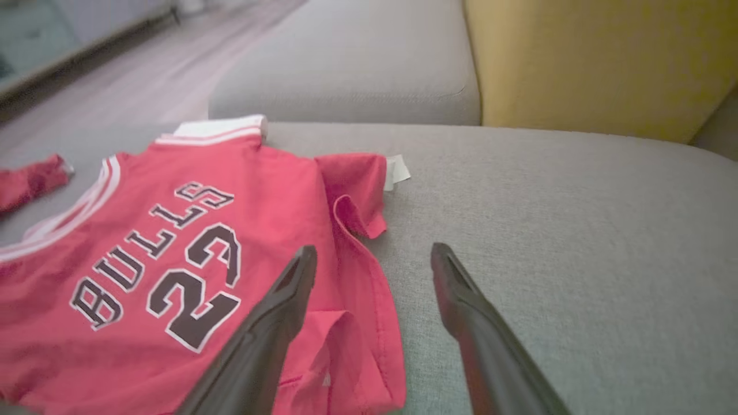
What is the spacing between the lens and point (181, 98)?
140.2 centimetres

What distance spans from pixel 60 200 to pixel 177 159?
15.0 cm

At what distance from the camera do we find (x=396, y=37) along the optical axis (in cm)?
61.8

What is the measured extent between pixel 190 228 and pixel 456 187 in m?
0.246

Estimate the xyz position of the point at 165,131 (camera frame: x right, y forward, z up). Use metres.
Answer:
(-0.300, 0.409, 0.147)

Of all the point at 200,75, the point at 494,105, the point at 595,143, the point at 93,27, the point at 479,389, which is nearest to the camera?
the point at 479,389

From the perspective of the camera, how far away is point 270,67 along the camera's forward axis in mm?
575

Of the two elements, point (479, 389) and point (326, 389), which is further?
point (326, 389)

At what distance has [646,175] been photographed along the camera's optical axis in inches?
10.87

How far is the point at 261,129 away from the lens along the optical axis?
341 mm

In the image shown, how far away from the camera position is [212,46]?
1.909 m

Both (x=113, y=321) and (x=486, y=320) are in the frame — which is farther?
(x=113, y=321)

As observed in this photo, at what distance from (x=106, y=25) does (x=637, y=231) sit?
2.998 m

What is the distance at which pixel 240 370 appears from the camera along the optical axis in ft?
0.205

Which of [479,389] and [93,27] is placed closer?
[479,389]

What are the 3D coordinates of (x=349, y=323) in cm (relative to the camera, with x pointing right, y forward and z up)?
(-1.2, 16.9, -5.5)

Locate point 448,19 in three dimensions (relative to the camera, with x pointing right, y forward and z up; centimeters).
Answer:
(20.4, 71.9, 54.8)

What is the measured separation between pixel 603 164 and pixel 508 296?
0.210 meters

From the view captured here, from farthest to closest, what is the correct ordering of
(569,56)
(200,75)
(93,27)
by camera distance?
(93,27) → (200,75) → (569,56)

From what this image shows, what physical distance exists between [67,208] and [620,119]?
28.45 inches

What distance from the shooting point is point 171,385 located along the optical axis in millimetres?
166

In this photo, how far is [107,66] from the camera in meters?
1.888

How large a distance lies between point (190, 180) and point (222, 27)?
270.5cm
